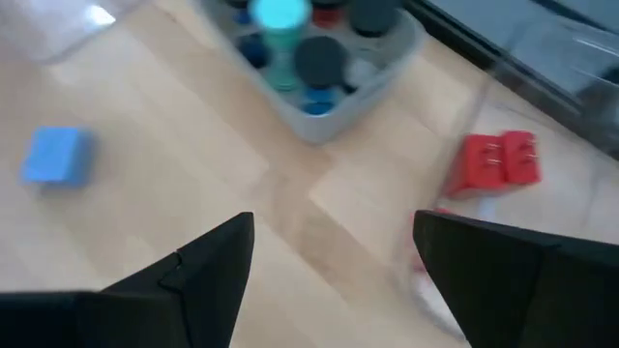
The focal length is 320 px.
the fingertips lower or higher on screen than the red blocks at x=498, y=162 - lower
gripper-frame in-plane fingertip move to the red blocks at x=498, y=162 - 0.146m to the right, 0.027m down
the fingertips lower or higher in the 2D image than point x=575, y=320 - higher
